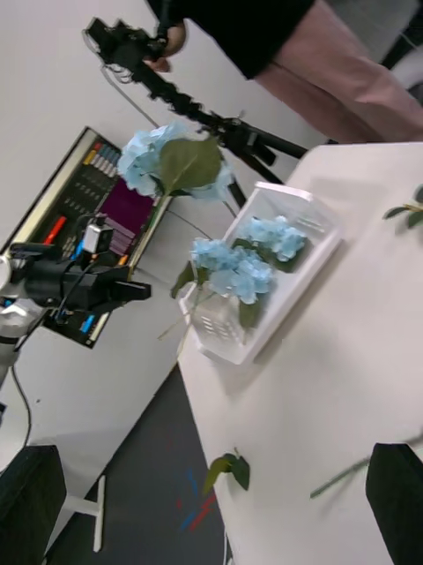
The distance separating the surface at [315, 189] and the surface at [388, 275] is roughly 375 millimetres.
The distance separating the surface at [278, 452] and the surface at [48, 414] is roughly 2626 millimetres.
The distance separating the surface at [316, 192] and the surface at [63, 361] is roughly 2308 millimetres.
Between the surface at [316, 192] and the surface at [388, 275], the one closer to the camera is the surface at [388, 275].
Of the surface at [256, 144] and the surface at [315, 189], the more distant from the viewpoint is the surface at [256, 144].
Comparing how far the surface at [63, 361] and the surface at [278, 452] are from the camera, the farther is the surface at [63, 361].
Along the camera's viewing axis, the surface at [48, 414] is 2681 millimetres out.
